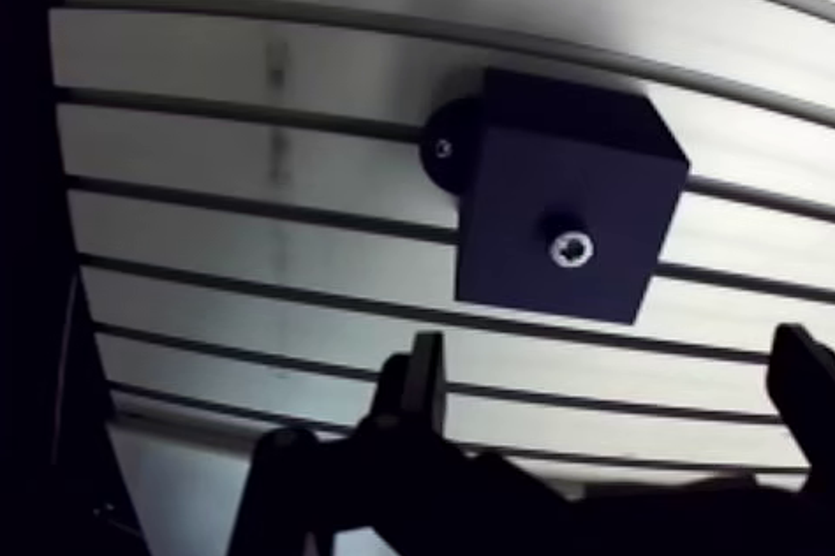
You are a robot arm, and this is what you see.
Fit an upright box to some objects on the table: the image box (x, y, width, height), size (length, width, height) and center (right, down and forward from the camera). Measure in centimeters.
black square block: [456, 70, 233, 254]; [7.5, 7.5, 7.7]; [5.6, -3.7, 26.7] cm

